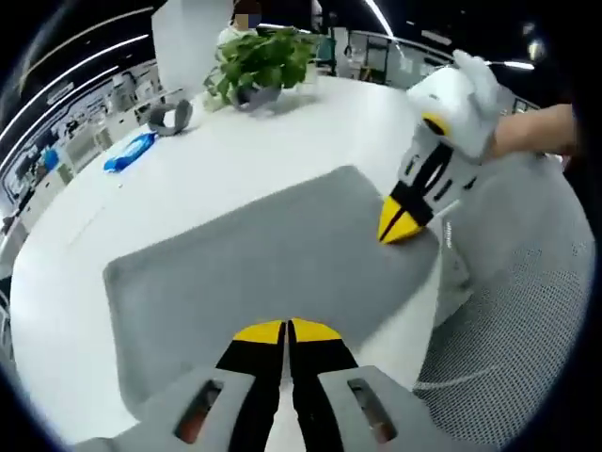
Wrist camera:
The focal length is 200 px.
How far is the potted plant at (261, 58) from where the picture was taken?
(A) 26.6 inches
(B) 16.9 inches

(B)

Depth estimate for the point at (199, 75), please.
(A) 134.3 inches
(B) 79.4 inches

(B)

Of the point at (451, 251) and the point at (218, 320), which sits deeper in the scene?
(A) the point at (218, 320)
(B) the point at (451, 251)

(B)

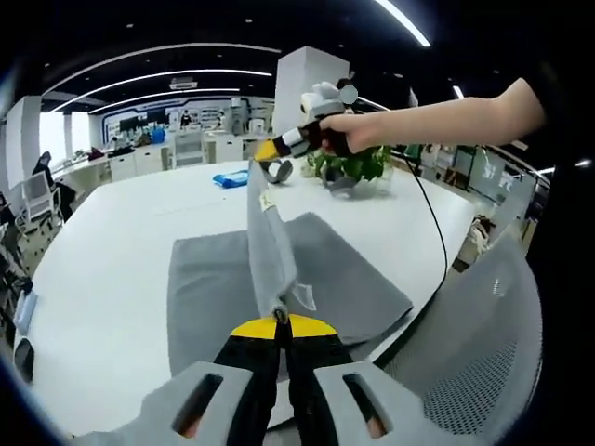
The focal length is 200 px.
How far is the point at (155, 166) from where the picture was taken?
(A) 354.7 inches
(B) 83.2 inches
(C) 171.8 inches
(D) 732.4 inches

(B)

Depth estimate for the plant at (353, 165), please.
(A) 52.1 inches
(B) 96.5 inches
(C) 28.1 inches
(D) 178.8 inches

(C)

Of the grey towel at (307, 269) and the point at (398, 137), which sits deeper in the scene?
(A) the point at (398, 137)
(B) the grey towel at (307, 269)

(B)

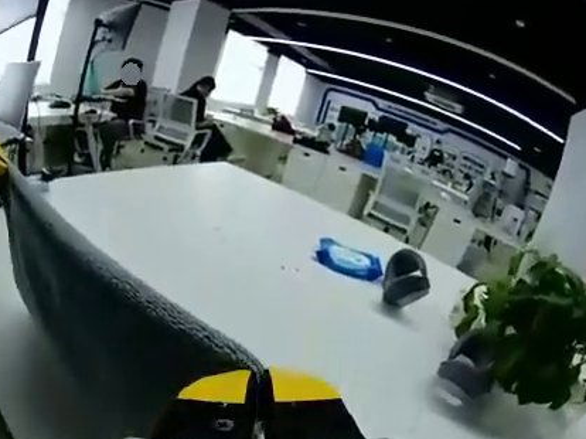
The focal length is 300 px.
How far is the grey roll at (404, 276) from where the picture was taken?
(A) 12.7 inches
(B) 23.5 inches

(B)

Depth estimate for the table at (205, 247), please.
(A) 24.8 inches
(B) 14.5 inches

(A)

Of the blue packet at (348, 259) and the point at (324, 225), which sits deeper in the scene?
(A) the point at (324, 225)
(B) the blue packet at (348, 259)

(A)

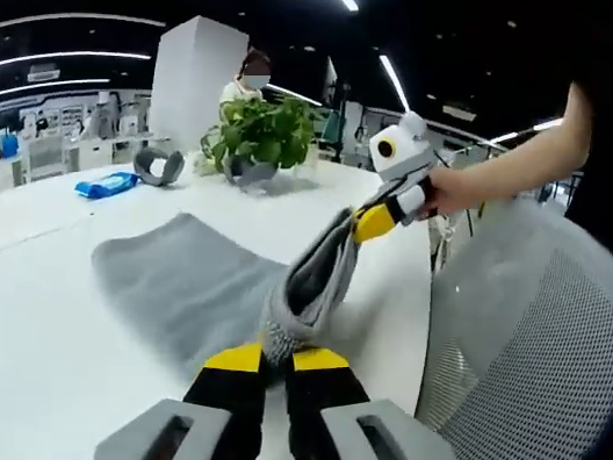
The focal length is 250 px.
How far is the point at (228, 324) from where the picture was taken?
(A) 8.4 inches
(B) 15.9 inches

(A)

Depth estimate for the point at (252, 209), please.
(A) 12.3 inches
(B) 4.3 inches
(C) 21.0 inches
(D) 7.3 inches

(C)

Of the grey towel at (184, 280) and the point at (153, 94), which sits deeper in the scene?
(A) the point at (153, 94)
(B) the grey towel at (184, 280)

(A)

